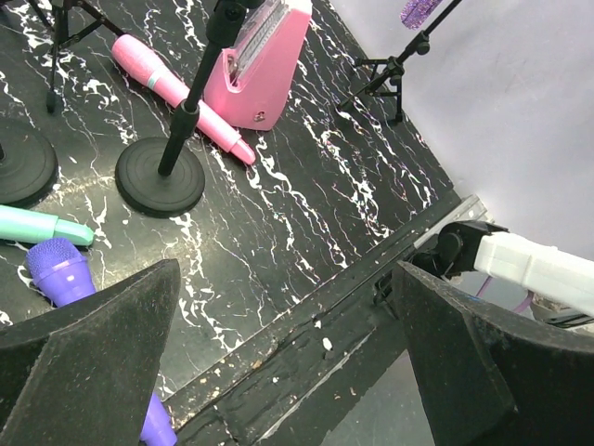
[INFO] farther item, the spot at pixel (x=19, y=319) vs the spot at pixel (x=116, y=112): The spot at pixel (x=116, y=112).
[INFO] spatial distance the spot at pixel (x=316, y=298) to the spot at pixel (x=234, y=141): 250 mm.
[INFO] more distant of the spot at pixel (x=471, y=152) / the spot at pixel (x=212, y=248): The spot at pixel (x=471, y=152).
